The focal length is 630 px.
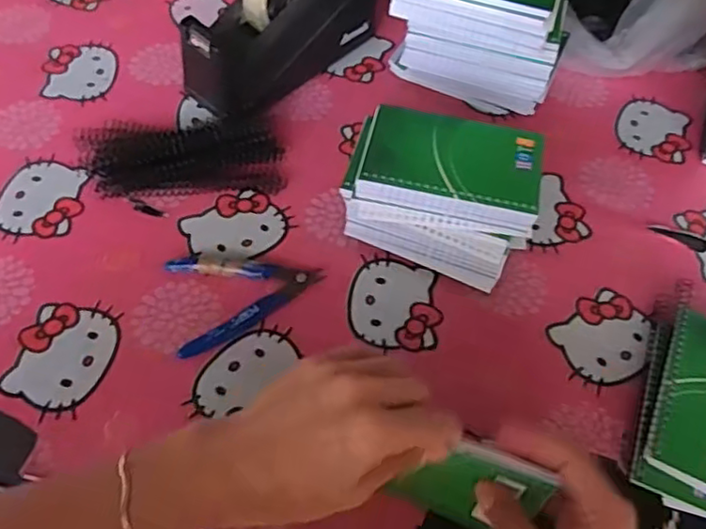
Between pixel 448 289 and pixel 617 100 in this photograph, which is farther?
pixel 617 100

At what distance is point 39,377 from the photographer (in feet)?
1.564

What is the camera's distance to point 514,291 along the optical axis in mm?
525

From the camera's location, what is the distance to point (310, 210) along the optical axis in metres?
0.562

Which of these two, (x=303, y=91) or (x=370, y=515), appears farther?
(x=303, y=91)

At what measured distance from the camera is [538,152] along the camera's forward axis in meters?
0.468

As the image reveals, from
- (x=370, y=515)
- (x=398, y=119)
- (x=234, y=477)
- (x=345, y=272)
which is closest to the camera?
(x=234, y=477)

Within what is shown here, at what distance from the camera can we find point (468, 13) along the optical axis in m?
0.512

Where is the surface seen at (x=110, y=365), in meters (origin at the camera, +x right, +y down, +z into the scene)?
(-0.179, 0.074, 0.484)

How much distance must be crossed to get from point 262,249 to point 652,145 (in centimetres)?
39.5

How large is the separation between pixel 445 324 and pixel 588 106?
0.981ft

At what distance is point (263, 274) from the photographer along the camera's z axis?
1.690 feet

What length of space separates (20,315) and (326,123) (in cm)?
31.1

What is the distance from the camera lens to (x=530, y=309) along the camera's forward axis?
516 millimetres

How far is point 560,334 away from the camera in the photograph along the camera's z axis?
50.5 cm

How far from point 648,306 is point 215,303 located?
35.2 cm

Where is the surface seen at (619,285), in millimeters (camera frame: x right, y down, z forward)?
(226, 17, 527)

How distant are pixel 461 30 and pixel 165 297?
33.1 cm

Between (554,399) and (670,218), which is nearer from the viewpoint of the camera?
(554,399)

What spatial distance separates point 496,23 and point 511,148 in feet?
0.394

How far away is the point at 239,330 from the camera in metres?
0.493

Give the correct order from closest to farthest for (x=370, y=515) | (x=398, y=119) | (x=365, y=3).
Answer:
(x=370, y=515), (x=398, y=119), (x=365, y=3)

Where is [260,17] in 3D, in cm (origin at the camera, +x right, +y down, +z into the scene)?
(-8.5, -22.9, 57.6)
